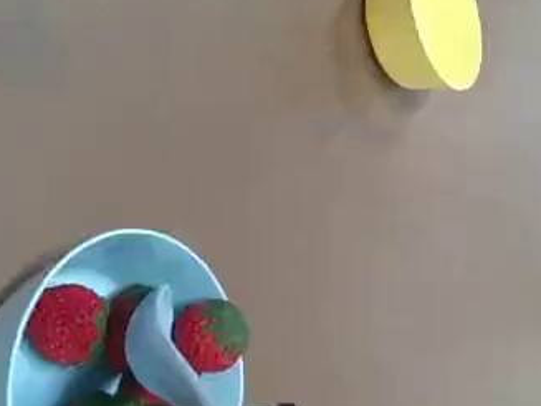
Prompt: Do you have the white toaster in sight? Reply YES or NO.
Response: NO

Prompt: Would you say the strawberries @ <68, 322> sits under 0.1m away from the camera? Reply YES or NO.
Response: NO

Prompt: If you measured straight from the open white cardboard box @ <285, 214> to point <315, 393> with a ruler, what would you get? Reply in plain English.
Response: I don't see any open white cardboard box in this image.

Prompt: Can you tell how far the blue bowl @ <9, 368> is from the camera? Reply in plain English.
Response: Maybe 0.210m.

